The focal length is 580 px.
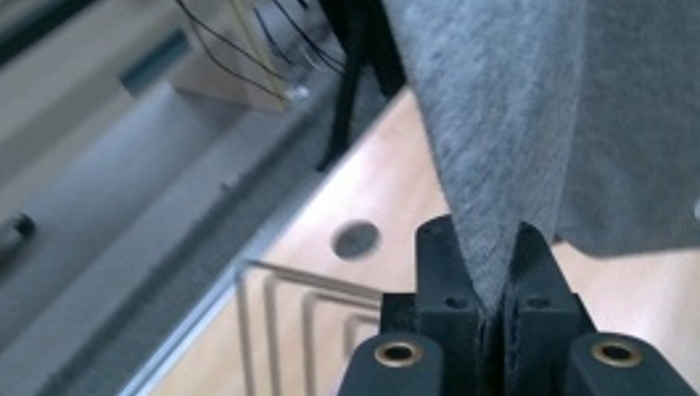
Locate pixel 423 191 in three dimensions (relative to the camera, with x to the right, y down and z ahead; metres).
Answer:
(0.079, -0.007, 0.598)

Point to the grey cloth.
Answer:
(593, 59)

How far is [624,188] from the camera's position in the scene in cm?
16.2

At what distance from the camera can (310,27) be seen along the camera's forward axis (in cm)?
214.7

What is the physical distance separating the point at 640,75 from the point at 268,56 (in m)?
1.73

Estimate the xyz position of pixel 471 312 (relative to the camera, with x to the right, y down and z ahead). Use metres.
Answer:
(0.017, 0.016, 0.078)

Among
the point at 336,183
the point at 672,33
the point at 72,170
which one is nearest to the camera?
the point at 672,33

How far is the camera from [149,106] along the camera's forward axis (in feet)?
6.96

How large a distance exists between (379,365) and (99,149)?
213.3 cm

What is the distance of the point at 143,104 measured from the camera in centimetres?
214.0

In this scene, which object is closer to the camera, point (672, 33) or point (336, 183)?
point (672, 33)

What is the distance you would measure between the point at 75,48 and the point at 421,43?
1.46m

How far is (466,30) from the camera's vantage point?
7.4cm

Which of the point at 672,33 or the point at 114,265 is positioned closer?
the point at 672,33

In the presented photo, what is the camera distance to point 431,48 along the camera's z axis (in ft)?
0.24

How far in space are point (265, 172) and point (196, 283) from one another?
38.2 centimetres

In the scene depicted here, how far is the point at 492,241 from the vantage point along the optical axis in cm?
8.4

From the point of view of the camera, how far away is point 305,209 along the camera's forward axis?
0.64 metres
